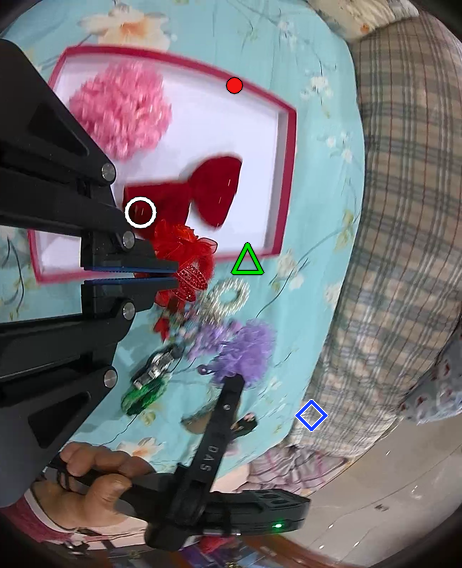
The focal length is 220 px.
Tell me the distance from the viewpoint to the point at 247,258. That's 264 millimeters.
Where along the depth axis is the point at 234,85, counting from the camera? About 181 millimeters from the camera.
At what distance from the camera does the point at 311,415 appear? It's about 579 millimeters away.
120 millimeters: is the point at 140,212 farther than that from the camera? yes
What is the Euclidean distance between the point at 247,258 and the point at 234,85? The distance is about 213 millimeters.
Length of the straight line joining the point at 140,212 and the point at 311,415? My estimate is 748 millimeters.
